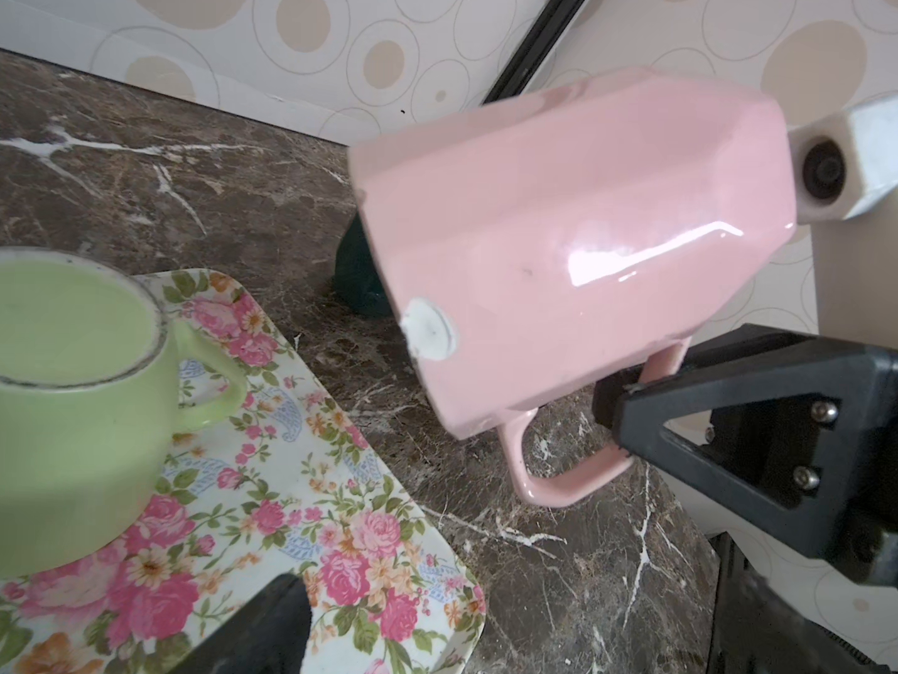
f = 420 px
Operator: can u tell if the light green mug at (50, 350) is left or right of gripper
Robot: left
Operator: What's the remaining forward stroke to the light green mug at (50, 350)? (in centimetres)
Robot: 5.4 centimetres
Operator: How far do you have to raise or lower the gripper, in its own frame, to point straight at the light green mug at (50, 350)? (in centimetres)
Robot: up 3.2 centimetres
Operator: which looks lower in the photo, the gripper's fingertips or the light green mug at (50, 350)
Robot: the gripper's fingertips
